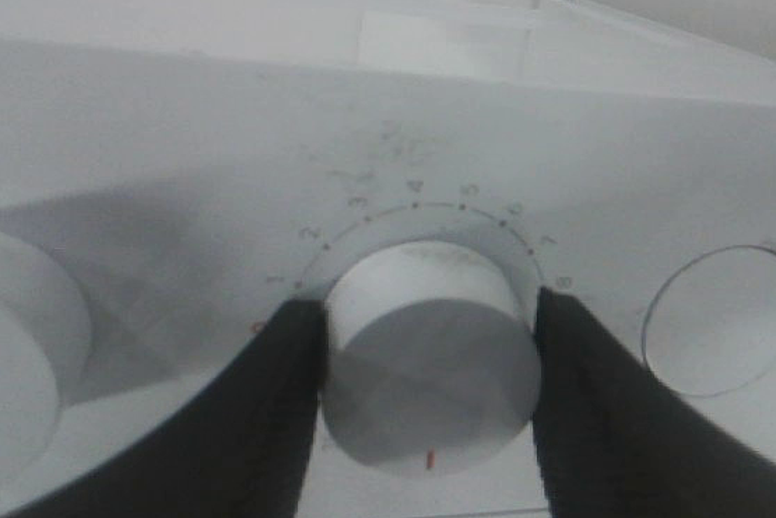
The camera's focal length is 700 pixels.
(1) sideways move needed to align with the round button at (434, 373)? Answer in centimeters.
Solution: 0.1 to the right
